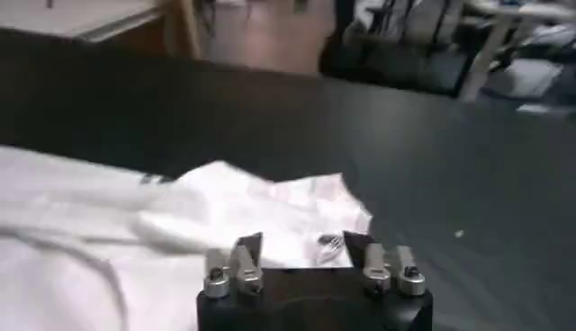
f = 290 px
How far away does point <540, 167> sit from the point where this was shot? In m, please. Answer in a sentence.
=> Point <540, 167> sits 0.397m from the camera.
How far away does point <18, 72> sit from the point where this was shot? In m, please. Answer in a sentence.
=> Point <18, 72> sits 0.602m from the camera.
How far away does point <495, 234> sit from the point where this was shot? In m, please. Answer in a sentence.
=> Point <495, 234> sits 0.310m from the camera.
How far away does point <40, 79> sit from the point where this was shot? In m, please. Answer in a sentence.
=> Point <40, 79> sits 0.583m from the camera.
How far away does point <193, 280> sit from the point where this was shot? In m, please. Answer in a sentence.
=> Point <193, 280> sits 0.252m from the camera.
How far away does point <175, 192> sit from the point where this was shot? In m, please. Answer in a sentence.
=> Point <175, 192> sits 0.313m from the camera.
